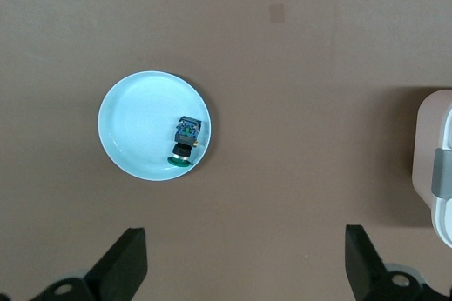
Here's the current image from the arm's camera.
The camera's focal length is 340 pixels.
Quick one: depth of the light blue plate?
~57 centimetres

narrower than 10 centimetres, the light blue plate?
no

